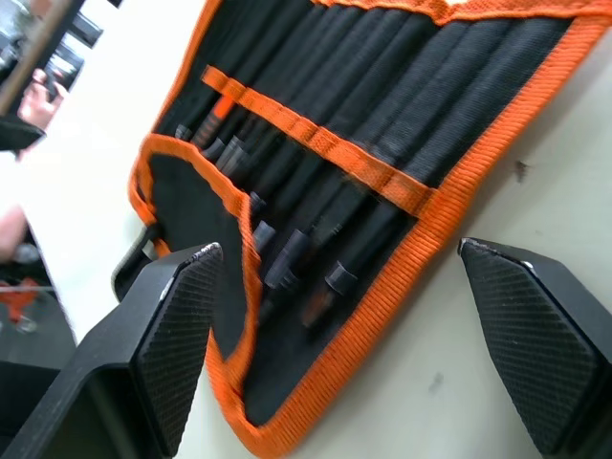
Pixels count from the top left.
am i right that the tweezers at column 287, row 259 is further from camera than point column 470, row 229
Yes
depth from camera for point column 348, row 153
(in meters) A rough figure will do.
0.12
Is the separation between point column 415, row 98 and the camera under 0.2 metres?
Yes
Looking at this photo, what's the depth of point column 307, row 357, in meters? A rough figure will do.
0.11
Camera distance of point column 373, row 412, in meters? A rough figure will do.
0.10
